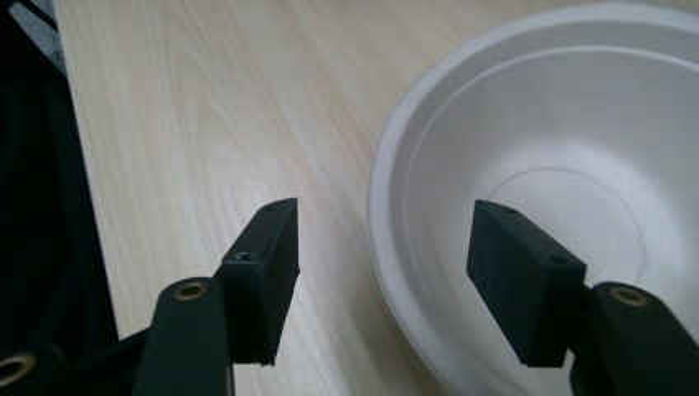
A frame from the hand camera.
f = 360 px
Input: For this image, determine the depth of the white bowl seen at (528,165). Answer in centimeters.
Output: The camera is 14.5 cm from the white bowl seen at (528,165).
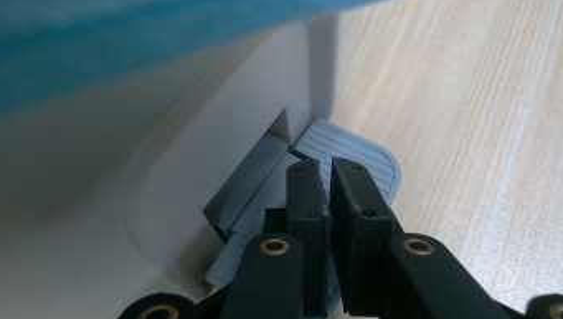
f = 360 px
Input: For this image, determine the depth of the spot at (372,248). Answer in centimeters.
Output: The camera is 7.2 cm from the spot at (372,248).
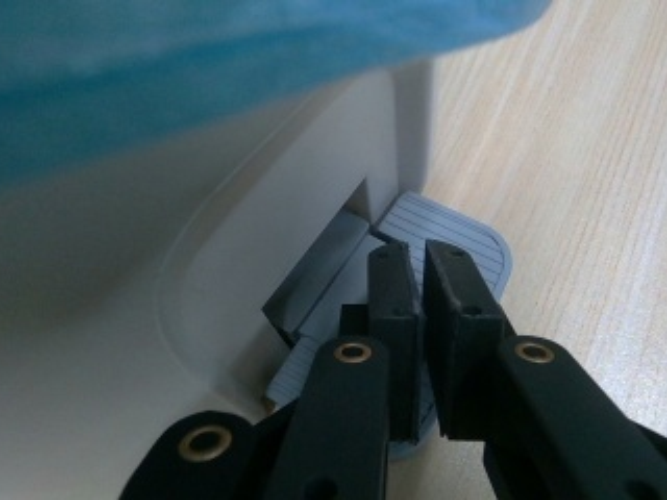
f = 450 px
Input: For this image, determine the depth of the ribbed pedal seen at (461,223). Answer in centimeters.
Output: The camera is 12.5 cm from the ribbed pedal seen at (461,223).
